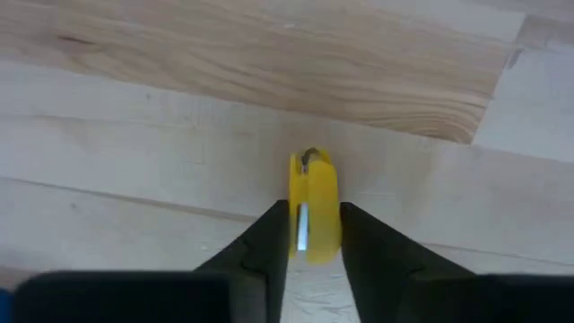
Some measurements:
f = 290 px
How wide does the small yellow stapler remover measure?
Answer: 1.7 cm
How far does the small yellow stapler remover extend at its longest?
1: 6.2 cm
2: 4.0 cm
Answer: 2
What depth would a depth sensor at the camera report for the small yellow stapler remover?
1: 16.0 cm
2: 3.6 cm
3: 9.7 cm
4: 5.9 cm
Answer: 3
